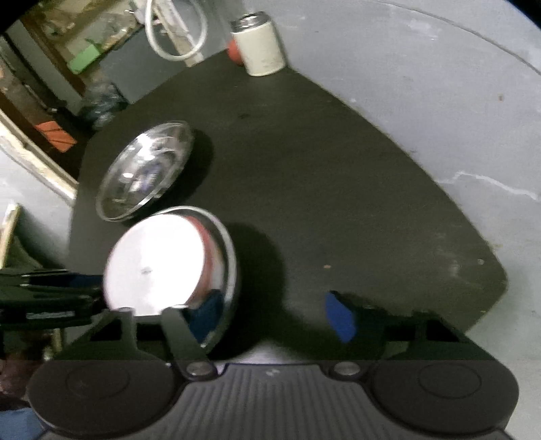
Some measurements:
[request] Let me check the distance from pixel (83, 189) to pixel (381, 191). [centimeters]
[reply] 51.6 centimeters
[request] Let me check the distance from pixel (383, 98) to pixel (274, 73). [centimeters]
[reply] 23.2 centimeters
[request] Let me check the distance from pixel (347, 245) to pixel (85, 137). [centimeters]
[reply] 175.8 centimeters
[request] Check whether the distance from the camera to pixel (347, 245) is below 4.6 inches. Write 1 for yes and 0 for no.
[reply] 0
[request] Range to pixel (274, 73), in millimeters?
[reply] 361 millimeters
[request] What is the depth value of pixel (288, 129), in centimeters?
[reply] 28.0 centimeters
